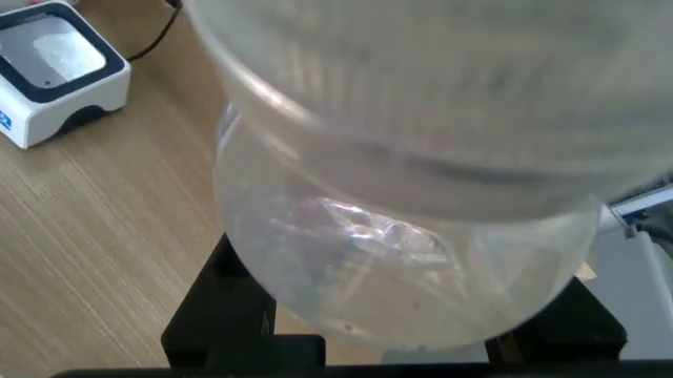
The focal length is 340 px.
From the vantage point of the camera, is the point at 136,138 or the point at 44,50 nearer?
the point at 44,50

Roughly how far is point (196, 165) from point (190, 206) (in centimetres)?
5.5

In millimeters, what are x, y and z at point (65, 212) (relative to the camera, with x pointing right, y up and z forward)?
(-249, -22, 314)

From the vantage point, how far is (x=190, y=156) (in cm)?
41.6

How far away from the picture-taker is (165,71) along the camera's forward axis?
445 millimetres

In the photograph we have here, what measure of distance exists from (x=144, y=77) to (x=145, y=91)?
0.89 inches

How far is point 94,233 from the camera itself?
32.1 cm

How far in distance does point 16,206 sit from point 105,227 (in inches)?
2.69

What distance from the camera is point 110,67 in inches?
12.76

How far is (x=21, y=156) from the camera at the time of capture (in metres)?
0.311

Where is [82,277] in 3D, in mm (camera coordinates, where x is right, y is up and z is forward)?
(-224, -79, 301)

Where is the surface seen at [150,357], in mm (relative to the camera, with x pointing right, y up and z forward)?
(-166, -152, 306)

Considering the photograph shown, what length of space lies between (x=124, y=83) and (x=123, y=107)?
62 mm

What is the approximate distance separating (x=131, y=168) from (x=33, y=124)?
9.2 centimetres

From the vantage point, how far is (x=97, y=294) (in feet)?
0.992

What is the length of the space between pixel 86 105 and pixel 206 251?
184 millimetres

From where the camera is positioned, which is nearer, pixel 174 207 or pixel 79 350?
pixel 79 350

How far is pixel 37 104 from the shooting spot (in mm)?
287

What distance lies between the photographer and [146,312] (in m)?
0.319

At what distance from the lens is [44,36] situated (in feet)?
1.013

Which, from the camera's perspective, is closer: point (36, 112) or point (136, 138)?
point (36, 112)
